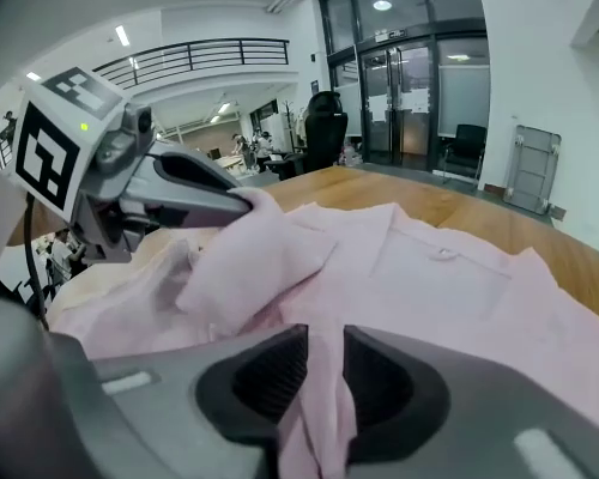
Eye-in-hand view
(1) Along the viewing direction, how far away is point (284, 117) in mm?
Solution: about 4509 millimeters
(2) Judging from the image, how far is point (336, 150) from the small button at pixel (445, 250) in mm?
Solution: about 1369 millimeters
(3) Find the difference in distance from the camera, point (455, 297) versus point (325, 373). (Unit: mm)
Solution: about 20 millimeters
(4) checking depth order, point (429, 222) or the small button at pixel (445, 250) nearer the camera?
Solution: the small button at pixel (445, 250)
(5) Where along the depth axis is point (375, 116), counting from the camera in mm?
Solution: about 3240 millimeters
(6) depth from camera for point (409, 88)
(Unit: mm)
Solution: about 2355 millimeters
